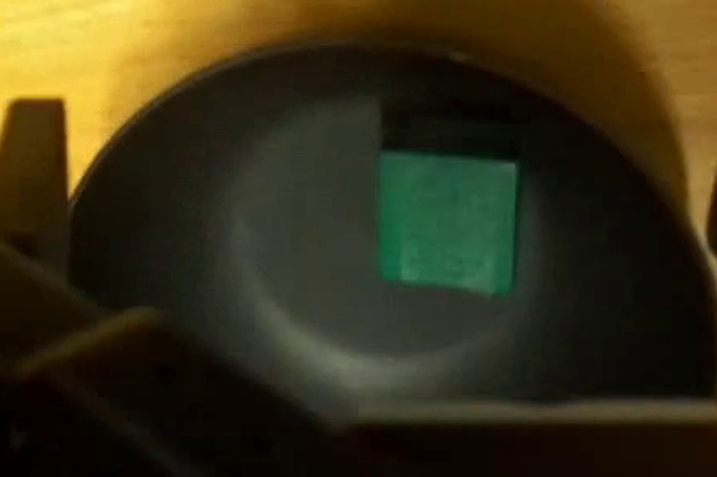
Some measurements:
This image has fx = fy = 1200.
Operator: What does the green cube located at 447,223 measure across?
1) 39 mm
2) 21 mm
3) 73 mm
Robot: 1
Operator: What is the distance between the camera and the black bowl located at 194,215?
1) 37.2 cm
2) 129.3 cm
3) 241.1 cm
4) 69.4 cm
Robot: 1
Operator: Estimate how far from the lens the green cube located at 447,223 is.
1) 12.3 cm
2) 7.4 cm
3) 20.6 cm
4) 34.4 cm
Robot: 4
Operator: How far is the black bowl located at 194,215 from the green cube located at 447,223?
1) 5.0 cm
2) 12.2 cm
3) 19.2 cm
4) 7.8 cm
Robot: 4
